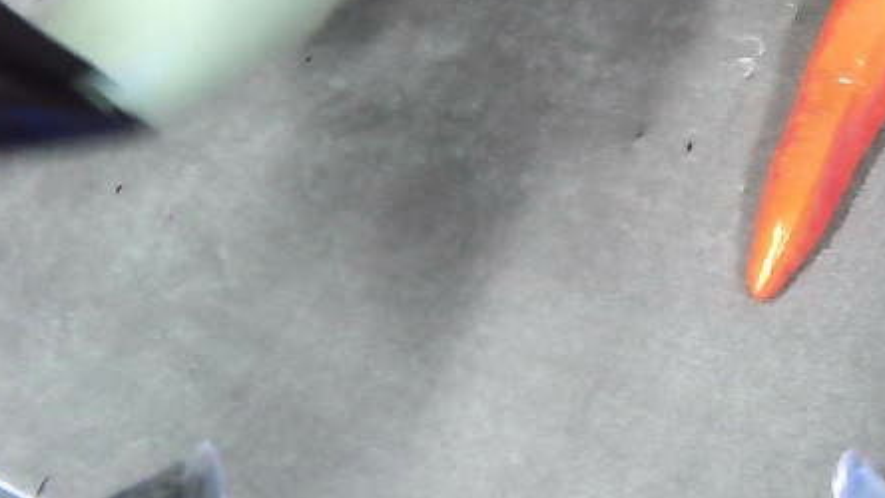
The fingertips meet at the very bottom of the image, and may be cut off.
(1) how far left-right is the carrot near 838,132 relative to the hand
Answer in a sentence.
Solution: The lateral shift required before the jaws line up with the carrot near 838,132 is 11.6 cm to the right.
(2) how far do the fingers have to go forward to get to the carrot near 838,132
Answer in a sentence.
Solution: Looking down the gripper's axis, the fingertips are behind the carrot near 838,132 by 22.9 cm.
